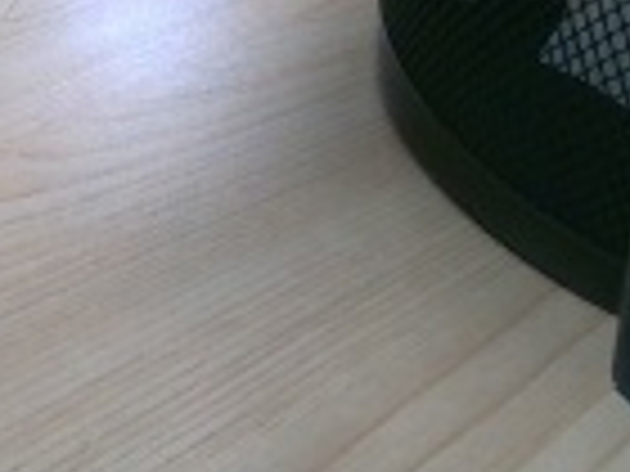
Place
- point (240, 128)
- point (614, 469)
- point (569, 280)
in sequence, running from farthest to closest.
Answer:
point (240, 128)
point (569, 280)
point (614, 469)

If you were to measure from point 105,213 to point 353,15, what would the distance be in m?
0.100

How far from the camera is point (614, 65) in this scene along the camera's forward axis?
19.4 centimetres

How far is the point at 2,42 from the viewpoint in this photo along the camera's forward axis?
0.826ft

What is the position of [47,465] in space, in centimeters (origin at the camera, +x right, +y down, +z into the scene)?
(-4.8, 4.1, 17.3)

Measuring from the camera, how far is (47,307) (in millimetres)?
196

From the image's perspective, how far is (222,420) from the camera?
0.605 feet

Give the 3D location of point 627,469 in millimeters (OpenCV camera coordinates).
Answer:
(55, 42, 189)

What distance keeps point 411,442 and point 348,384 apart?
16 mm

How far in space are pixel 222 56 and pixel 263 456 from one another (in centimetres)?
11.8

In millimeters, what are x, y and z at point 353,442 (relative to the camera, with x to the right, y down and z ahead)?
(6, 38, 186)

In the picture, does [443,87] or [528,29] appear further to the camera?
[443,87]

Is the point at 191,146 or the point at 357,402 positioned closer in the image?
the point at 357,402

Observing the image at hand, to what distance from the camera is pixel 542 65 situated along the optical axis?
0.663ft

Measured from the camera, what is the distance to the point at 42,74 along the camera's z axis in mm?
244

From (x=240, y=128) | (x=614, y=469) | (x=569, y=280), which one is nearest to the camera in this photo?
(x=614, y=469)

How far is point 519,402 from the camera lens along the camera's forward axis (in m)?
0.196

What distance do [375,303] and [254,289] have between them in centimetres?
2.5

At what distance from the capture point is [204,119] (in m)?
0.240

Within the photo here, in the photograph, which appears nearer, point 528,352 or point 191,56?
point 528,352

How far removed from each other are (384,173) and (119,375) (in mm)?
83

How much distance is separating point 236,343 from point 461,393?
44mm

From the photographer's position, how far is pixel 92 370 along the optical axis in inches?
7.39
